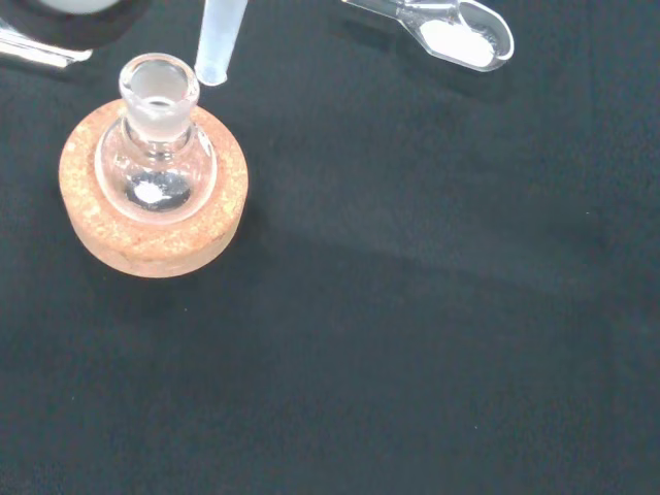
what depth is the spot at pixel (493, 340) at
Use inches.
The camera is 13 inches from the spot at pixel (493, 340).
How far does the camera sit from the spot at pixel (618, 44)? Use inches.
It's about 17 inches away.
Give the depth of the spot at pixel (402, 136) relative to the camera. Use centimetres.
Its depth is about 35 centimetres.
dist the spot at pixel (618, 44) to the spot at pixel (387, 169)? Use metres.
Looks like 0.20 metres.
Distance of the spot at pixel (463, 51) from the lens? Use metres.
Depth: 0.38 metres.
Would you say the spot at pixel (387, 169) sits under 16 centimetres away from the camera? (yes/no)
no
